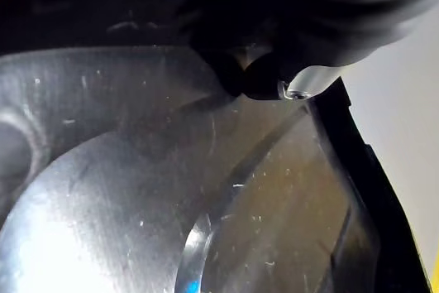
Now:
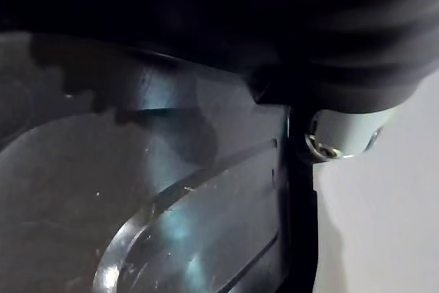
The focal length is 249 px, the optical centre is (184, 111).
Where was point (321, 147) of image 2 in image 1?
on the gripper
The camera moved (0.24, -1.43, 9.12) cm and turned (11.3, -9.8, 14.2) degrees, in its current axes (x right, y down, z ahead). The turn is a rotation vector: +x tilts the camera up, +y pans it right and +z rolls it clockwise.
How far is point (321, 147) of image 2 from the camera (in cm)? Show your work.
Match in image 1: it moves with the camera, so can't triangulate
Depth ≈ 12.0 cm
